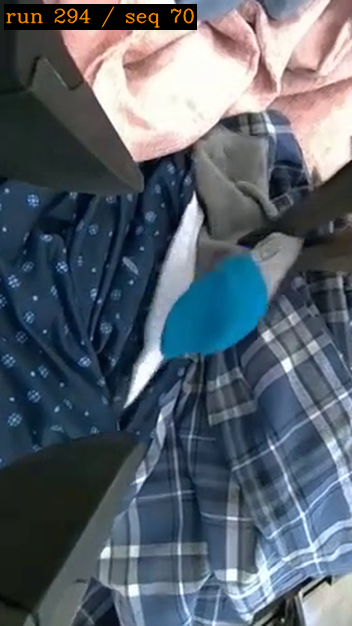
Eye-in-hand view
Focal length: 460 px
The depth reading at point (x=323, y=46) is 11.7 inches.
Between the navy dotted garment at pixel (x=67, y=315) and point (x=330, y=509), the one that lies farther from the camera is point (x=330, y=509).
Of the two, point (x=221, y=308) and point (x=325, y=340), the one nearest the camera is point (x=221, y=308).
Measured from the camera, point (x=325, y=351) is 9.3 inches away.
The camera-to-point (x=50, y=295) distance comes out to 7.3 inches.
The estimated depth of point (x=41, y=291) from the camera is 7.2 inches.
